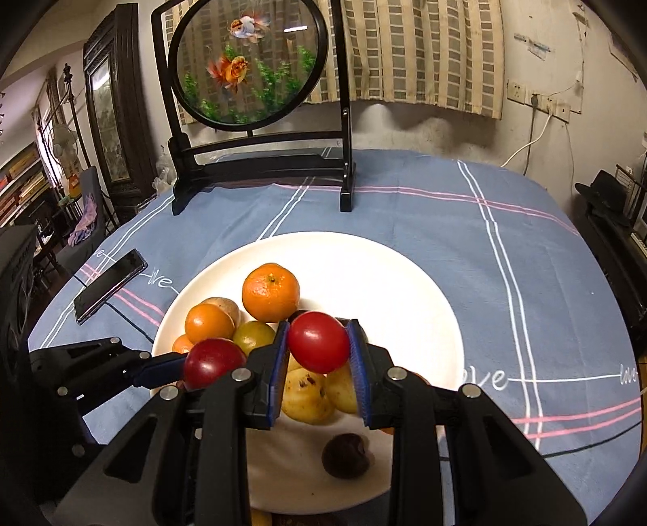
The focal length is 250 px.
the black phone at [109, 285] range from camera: 0.280 m.
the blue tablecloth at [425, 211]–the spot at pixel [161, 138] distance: 1.589 m.
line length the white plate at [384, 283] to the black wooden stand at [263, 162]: 0.323 m.
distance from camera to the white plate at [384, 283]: 0.228 m.
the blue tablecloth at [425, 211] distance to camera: 0.326 m.
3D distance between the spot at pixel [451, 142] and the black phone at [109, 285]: 1.126 m.
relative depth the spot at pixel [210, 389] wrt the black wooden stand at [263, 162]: -0.352 m.
